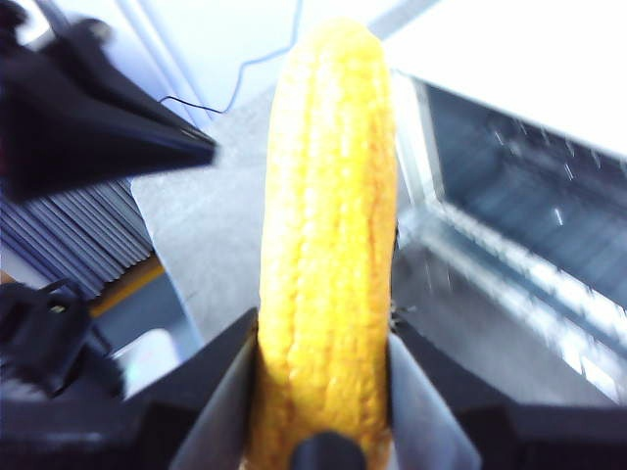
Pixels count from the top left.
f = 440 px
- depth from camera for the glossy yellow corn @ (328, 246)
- Approximately 3.9in
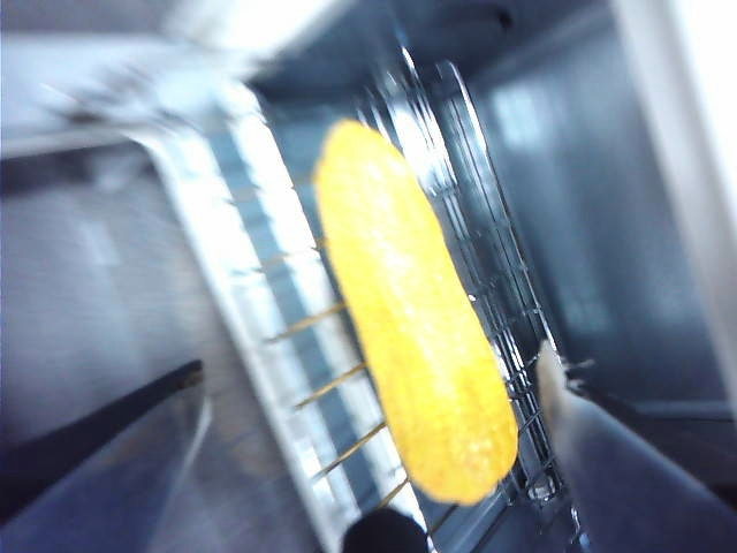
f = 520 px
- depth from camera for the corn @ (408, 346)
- Approximately 6.8in
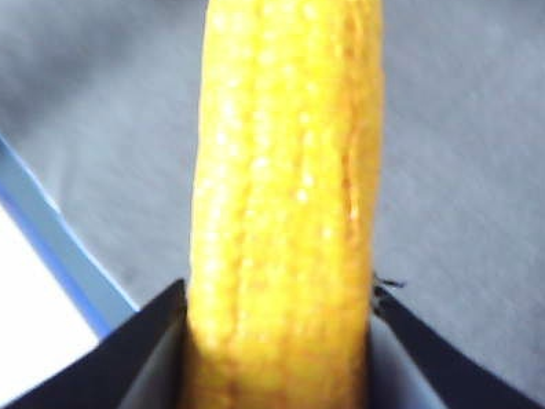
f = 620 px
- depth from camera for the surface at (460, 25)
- Approximately 13.0in
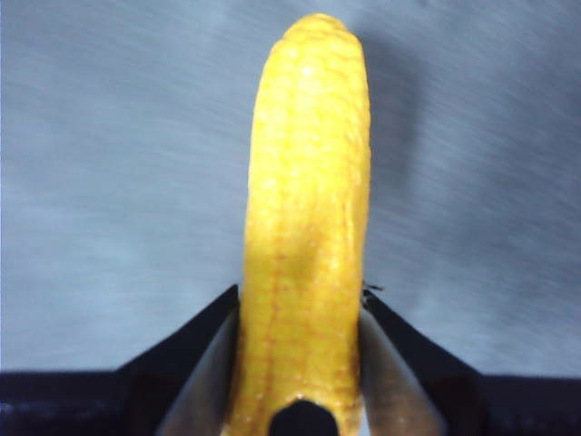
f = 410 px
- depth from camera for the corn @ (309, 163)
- Approximately 4.0in
